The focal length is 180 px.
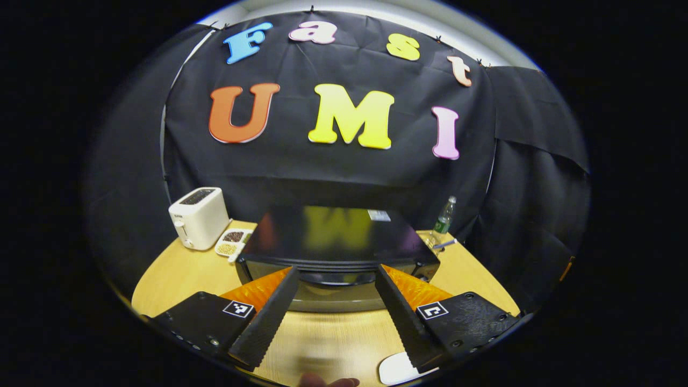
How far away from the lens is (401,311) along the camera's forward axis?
77 millimetres

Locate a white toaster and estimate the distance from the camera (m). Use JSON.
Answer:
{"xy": [198, 216], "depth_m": 0.328}

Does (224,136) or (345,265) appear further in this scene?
(224,136)

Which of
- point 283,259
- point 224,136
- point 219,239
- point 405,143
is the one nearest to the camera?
point 283,259

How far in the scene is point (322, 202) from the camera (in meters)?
0.68

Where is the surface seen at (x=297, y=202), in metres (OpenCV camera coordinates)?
(-0.178, 0.028, 0.663)

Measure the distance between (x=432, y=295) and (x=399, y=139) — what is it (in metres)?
0.70

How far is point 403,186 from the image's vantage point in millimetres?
721

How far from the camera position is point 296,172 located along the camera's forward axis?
0.63 metres

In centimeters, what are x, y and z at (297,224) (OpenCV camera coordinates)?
(-8.2, 5.8, 30.2)

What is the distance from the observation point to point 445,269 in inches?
16.51

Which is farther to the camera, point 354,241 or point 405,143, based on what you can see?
point 405,143

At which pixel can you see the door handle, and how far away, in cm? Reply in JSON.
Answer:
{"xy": [336, 278], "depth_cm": 20.2}

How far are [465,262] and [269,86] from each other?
1.02m

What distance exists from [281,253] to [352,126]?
22.92 inches

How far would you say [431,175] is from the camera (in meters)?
0.72

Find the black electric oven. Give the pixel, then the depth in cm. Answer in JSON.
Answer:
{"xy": [333, 236], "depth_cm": 27.9}

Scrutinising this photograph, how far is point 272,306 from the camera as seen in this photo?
0.08 metres

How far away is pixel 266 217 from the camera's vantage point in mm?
310

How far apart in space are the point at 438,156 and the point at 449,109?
0.28m
